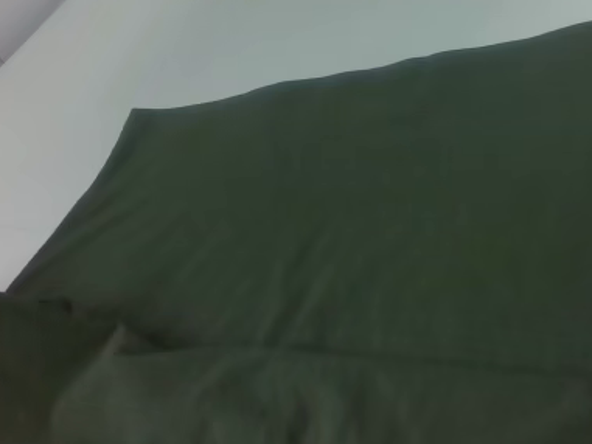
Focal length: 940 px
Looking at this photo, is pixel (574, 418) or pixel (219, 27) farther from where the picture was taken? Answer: Pixel (219, 27)
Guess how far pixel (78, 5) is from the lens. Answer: 39.4 in
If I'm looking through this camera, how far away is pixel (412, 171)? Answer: 19.5 in
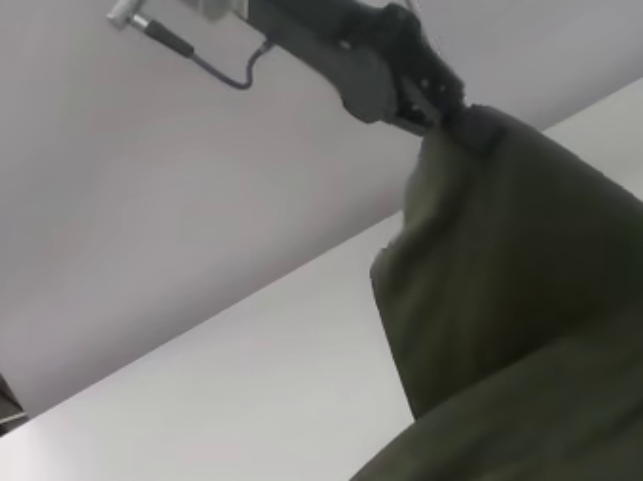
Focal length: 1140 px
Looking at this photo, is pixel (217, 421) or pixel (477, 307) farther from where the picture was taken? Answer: Pixel (217, 421)
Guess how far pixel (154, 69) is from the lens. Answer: 31.5 in
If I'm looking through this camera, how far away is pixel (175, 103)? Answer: 32.0 in
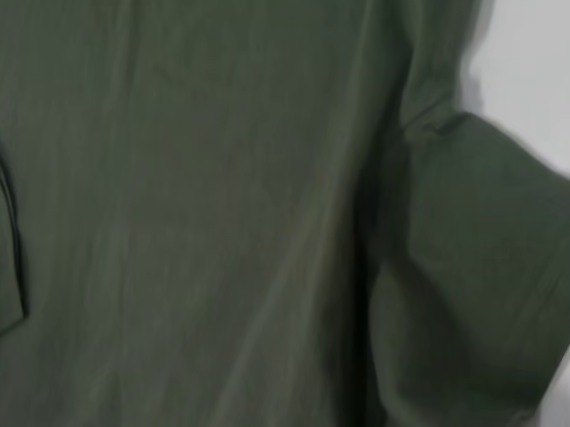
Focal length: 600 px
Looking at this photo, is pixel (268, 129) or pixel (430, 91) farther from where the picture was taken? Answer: Pixel (268, 129)
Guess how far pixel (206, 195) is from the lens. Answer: 13.1 in
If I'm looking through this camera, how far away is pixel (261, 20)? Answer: 13.2 in
